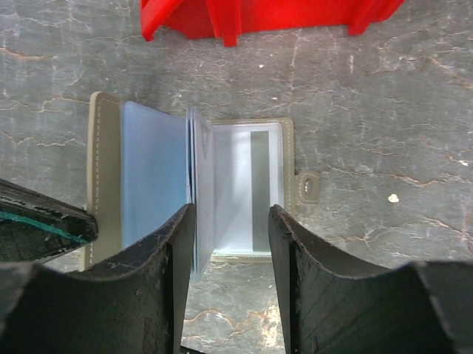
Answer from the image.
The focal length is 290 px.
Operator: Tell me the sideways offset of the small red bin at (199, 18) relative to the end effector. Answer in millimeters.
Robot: Around 19 mm left.
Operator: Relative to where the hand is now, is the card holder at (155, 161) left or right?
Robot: Going by the photo, left.
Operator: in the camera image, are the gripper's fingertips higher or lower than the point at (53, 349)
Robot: In the camera image, the gripper's fingertips appear higher than the point at (53, 349).
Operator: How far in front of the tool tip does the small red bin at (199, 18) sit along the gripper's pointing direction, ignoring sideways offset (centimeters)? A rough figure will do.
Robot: Approximately 11 cm.
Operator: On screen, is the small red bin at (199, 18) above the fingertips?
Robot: Yes.
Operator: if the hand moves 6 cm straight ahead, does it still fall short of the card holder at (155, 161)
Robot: no
